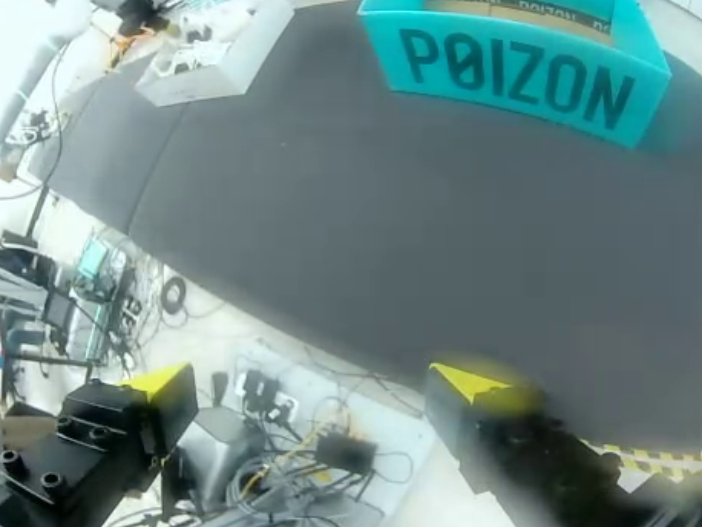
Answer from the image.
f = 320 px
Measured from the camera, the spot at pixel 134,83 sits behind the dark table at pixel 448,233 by 50.4 cm.
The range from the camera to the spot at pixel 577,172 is 34.1 cm.
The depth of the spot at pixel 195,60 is 58.0 cm.
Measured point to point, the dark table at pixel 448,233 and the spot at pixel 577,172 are 20.6 cm apart.
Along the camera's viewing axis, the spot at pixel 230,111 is 59.1 cm out.
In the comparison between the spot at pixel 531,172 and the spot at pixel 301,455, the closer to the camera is the spot at pixel 531,172.
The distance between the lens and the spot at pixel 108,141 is 82.3 cm.
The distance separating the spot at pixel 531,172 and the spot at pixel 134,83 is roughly 131.1 cm.
